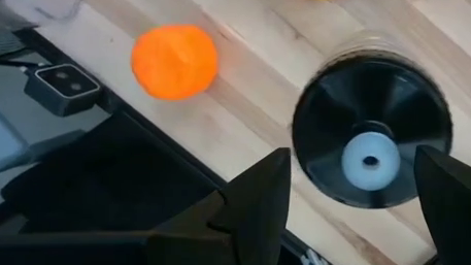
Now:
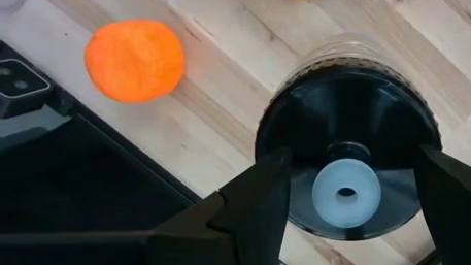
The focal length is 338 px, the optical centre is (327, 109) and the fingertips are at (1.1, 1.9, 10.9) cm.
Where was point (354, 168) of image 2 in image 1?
[377, 140]
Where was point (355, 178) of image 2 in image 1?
[378, 148]
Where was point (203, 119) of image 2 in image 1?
[234, 114]
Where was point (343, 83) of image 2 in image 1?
[365, 72]
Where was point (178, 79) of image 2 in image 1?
[212, 78]
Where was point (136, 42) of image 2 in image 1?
[175, 45]
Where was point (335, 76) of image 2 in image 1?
[358, 66]
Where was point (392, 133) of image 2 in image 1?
[407, 111]
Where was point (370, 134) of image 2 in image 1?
[390, 115]
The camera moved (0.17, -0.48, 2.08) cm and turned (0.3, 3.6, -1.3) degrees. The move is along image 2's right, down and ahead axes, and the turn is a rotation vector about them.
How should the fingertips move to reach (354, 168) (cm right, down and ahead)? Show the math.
Same point in image 1: (377, 140)
Lens distortion: small
Without the rotation = (377, 140) rotated by (-0.3, -3.6, 1.3) degrees = (355, 142)
Disparity in y = 142 - 168 = -26 px
Pixels from centre = 142 - 109 = 33 px
Depth = (focal length * move down - pixels from centre * move ahead) / disparity = (338 * (-0.48) - 33 * 2.08) / (-26) = (-162.24 - 68.64) / (-26) = -230.88 / (-26) = 8.9 cm
Right of the camera = (x - centre x) * depth / focal length = (354 - 327) * 8.9 / 338 = 0.7 cm
Down from the camera = (y - centre y) * depth / focal length = (168 - 109) * 8.9 / 338 = 1.6 cm
From the fingertips = (right, down, depth) - fingertips = (0.7, 1.6, 8.9) - (1.1, 1.9, 10.9) = (-0.4, -0.3, -2.0) cm
Between the fingers? yes
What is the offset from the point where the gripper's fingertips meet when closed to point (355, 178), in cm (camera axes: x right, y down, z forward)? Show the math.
Same point in image 1: (378, 148)
Lens distortion: small
Without the rotation = (378, 148) rotated by (-0.3, -3.6, 1.3) degrees = (356, 150)
Disparity in y = 150 - 178 = -28 px
Pixels from centre = 150 - 109 = 41 px
Depth = (focal length * move down - pixels from centre * move ahead) / disparity = (338 * (-0.48) - 41 * 2.08) / (-28) = (-162.24 - 85.28) / (-28) = -247.52 / (-28) = 8.8 cm
Right of the camera = (x - centre x) * depth / focal length = (355 - 327) * 8.8 / 338 = 0.7 cm
Down from the camera = (y - centre y) * depth / focal length = (178 - 109) * 8.8 / 338 = 1.8 cm
From the fingertips = (right, down, depth) - fingertips = (0.7, 1.8, 8.8) - (1.1, 1.9, 10.9) = (-0.4, -0.1, -2.1) cm
Between the fingers? yes
